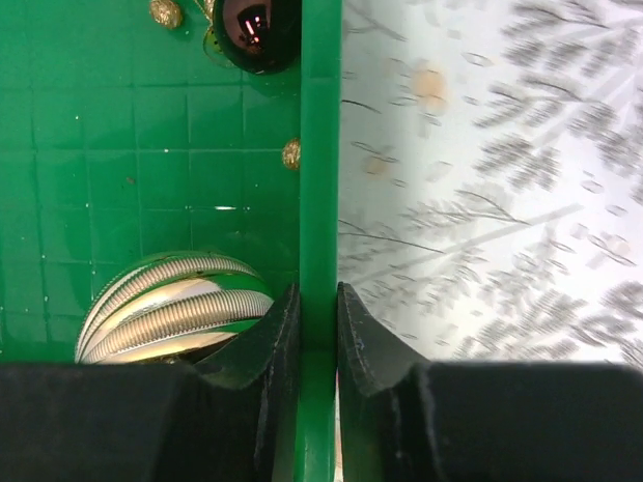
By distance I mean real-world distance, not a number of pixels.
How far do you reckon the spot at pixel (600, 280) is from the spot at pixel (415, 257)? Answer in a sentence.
Taking depth into account, the spot at pixel (600, 280) and the spot at pixel (415, 257) are 0.086 m apart.

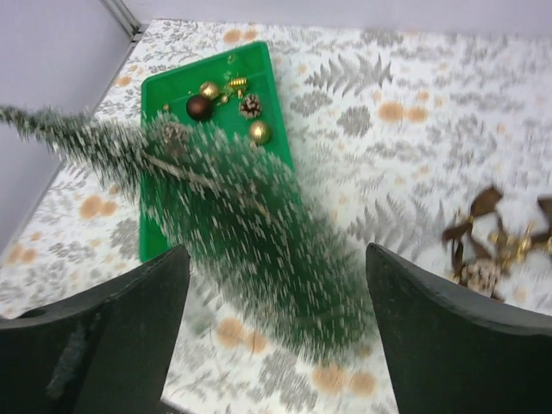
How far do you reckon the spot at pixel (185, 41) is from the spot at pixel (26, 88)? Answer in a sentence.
Taking depth into account, the spot at pixel (185, 41) and the spot at pixel (26, 88) are 0.334 m apart.

